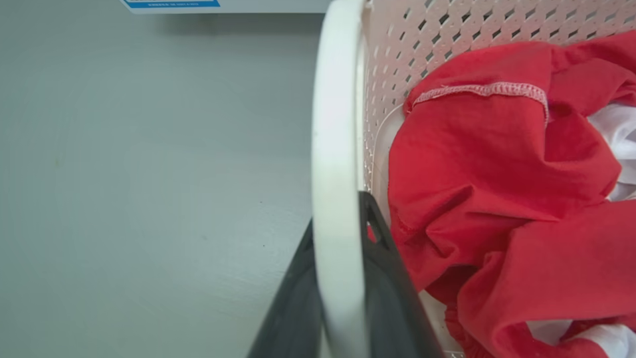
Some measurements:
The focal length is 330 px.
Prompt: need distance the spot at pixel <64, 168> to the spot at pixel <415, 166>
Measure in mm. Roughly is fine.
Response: 279

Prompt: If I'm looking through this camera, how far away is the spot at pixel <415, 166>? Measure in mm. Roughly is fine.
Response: 187

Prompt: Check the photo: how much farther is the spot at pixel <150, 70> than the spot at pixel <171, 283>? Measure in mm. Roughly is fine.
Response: 39

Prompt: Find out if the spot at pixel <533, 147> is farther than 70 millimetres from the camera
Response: yes

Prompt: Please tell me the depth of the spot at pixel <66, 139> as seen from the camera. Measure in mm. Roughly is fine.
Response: 281

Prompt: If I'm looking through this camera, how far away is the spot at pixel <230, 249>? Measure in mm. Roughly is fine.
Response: 252

